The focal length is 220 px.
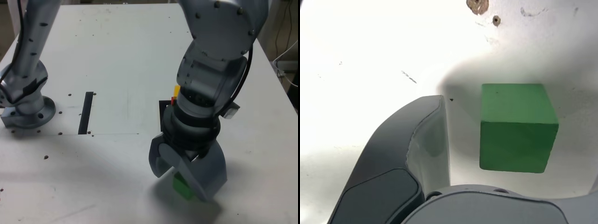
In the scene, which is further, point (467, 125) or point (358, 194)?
point (467, 125)

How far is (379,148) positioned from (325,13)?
0.334 feet

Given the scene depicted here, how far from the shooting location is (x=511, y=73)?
5.59 inches

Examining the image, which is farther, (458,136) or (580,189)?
(580,189)

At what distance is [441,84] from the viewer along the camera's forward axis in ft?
0.503

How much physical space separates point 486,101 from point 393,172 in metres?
0.076

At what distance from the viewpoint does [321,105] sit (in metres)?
0.179

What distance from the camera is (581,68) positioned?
0.135 m

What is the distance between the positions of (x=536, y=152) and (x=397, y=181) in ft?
0.276

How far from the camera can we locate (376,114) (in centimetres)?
17.7

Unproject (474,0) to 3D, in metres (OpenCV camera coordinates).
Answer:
(0.014, -0.059, 0.120)

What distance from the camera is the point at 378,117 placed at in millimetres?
179

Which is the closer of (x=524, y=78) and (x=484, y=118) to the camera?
(x=484, y=118)

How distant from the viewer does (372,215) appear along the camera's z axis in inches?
2.40

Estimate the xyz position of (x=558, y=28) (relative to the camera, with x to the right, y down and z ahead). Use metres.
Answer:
(0.060, -0.046, 0.123)

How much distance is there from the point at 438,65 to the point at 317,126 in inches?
5.08

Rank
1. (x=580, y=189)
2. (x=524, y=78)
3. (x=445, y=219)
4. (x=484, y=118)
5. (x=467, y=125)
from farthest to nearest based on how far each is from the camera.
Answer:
(x=580, y=189)
(x=467, y=125)
(x=524, y=78)
(x=484, y=118)
(x=445, y=219)

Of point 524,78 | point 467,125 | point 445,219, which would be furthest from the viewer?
point 467,125

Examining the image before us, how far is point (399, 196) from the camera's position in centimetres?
6.6

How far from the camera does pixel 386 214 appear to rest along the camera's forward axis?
6.1cm

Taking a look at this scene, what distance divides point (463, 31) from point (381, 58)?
58 mm

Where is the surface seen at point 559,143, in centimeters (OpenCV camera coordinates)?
(8.5, 2.5, 17.2)

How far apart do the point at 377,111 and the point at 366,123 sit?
19 mm
